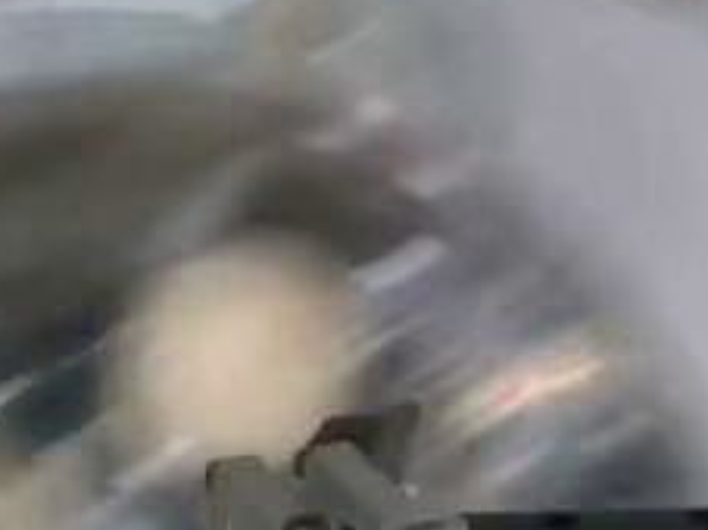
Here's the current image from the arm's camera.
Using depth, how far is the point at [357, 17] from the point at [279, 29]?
5.5 cm
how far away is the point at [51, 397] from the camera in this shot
37.2 cm
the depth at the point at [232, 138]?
37.4 cm
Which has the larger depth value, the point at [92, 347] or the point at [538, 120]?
the point at [538, 120]
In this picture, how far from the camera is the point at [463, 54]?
69.4 cm
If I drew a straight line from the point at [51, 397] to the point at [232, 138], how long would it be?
10.4 cm
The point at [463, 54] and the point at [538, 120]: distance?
6.8 cm
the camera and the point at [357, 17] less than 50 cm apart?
no
